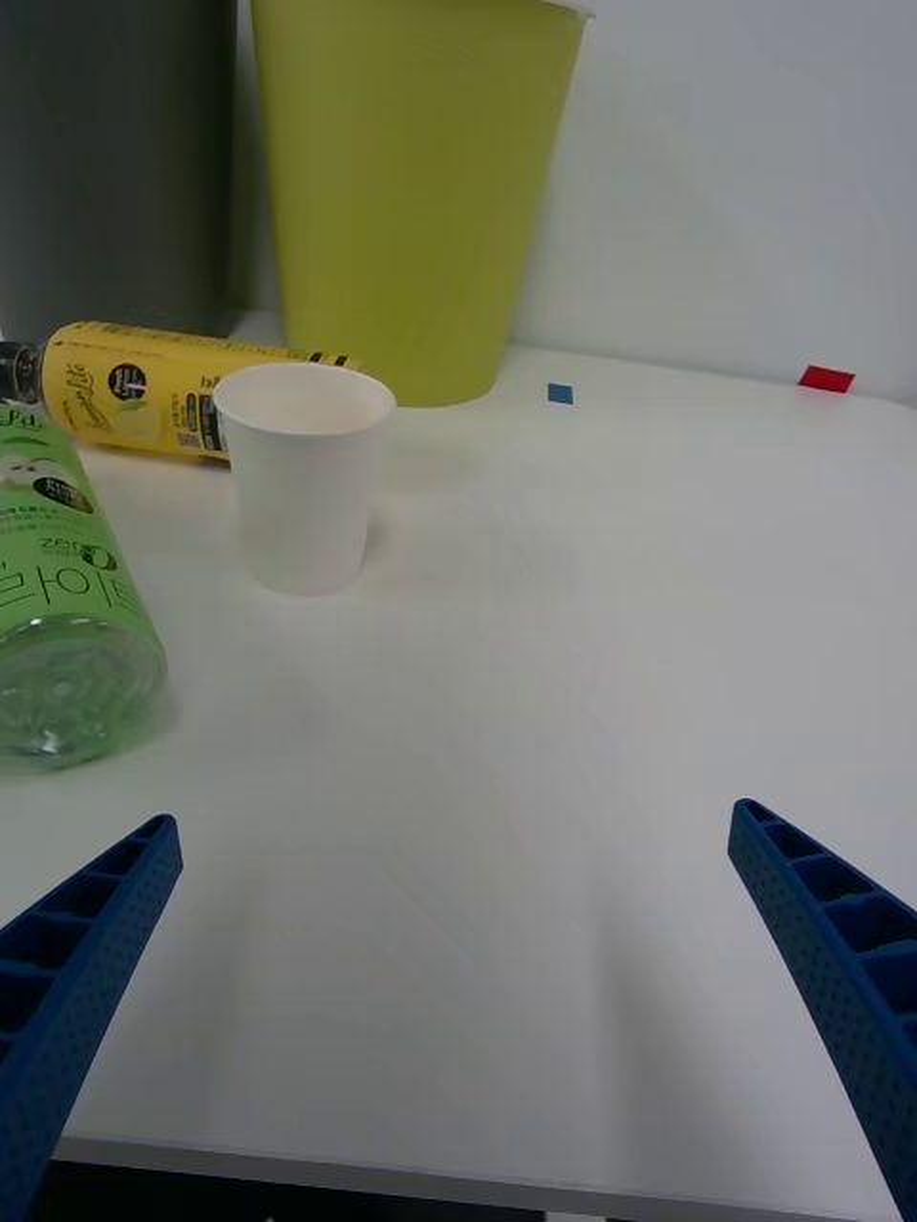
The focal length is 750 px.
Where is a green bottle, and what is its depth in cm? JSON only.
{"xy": [77, 655], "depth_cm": 21.9}
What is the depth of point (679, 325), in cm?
63.7
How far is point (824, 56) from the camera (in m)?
0.52
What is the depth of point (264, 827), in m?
0.24
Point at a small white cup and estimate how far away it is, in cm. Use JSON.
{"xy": [304, 461], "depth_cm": 28.2}
